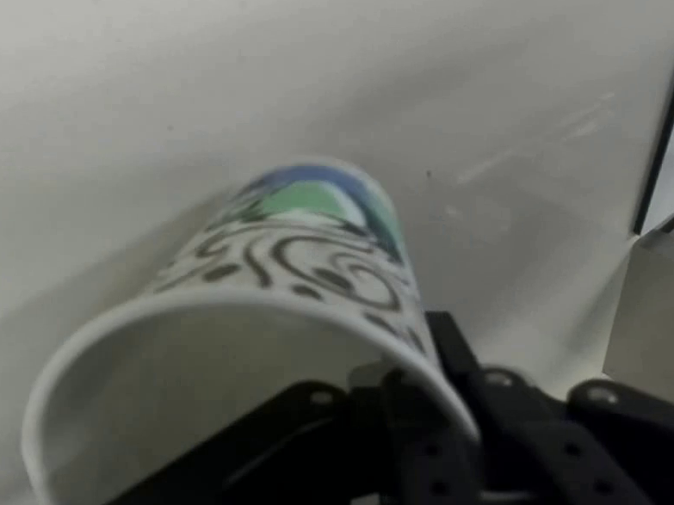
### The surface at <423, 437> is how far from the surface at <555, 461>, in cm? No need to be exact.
Approximately 2 centimeters

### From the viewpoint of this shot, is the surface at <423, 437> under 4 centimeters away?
No

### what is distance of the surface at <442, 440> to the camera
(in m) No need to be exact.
Approximately 0.10 meters

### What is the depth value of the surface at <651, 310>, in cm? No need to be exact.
Approximately 51 centimeters

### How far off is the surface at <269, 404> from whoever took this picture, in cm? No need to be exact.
Approximately 12 centimeters

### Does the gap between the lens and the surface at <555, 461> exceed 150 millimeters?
No

